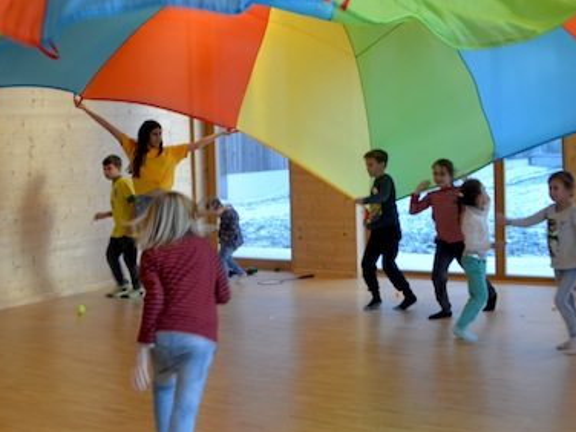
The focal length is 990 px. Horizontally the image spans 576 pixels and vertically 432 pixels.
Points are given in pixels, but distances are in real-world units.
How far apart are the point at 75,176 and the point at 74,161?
0.14 m

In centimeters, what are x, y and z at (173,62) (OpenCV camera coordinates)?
(-59, -80, 508)

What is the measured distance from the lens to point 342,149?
4.95m

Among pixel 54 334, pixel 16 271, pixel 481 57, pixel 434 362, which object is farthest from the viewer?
pixel 16 271

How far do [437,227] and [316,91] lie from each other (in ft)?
8.36

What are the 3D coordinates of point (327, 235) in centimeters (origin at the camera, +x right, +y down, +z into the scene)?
(38, 18, 981)

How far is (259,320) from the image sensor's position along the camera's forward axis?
734cm

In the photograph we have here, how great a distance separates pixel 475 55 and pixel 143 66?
1705 mm

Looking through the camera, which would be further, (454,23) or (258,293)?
(258,293)

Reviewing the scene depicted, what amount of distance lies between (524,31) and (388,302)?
4822 mm

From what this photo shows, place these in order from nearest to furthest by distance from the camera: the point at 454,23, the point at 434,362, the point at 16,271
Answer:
the point at 454,23 < the point at 434,362 < the point at 16,271

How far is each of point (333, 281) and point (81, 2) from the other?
6.46 m

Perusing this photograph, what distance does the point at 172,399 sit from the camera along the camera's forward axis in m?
3.49

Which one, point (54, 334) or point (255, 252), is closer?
point (54, 334)

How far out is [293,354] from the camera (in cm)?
619

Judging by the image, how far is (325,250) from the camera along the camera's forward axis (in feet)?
32.2

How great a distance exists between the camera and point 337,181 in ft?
16.3

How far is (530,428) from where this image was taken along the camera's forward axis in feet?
15.2

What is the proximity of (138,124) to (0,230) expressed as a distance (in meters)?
2.09

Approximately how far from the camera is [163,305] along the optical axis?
330 cm

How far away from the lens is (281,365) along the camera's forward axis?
5904 mm

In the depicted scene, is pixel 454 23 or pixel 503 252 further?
pixel 503 252

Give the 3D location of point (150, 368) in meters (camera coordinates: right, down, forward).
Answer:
(-0.48, 0.53, 3.46)
